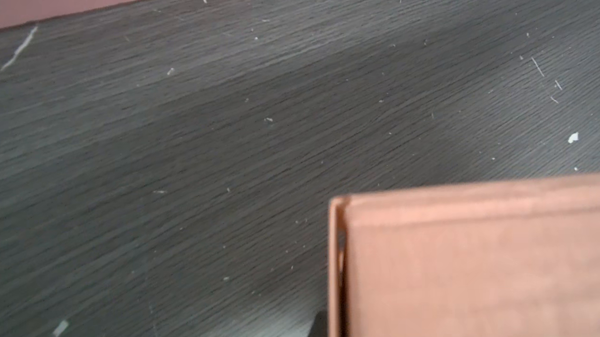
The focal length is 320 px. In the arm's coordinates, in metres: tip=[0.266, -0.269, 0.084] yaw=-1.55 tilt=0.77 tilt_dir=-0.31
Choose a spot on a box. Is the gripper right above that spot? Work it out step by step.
Box: at (554, 312)
Where the gripper would land: (296, 295)
Gap right in the picture ≈ 0.018 m
Gap up in the picture ≈ 0.015 m (as if seen from straight overhead; perspective puts the point's pixel below the landing spot)
Picture right, in the arm's axes = (cos(yaw), sin(yaw)) = (cos(-1.55), sin(-1.55)) = (0.021, -1.000)
Picture up, in the arm's axes = (-sin(yaw), cos(yaw)) = (1.000, 0.021)
Move = gap right · picture right + gap up · picture up = 0.018 · (0.021, -1.000) + 0.015 · (1.000, 0.021) = (0.015, -0.018) m
New position = tip + move = (0.266, -0.269) + (0.015, -0.018) = (0.281, -0.287) m
Distance to move = √(0.015² + (-0.018)²) = 0.023 m
Lined up (within 0.02 m)? 0.023 ≥ 0.02, so no
